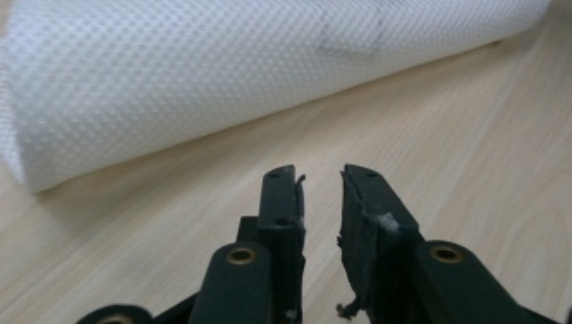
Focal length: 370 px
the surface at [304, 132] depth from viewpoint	0.204 m.
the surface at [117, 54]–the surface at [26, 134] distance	0.042 m.
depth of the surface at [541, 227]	0.180 m.
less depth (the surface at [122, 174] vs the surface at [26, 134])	The surface at [26, 134].
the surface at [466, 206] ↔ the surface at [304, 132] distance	0.090 m.
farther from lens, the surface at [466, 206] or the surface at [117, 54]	The surface at [466, 206].
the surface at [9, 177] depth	0.172 m.
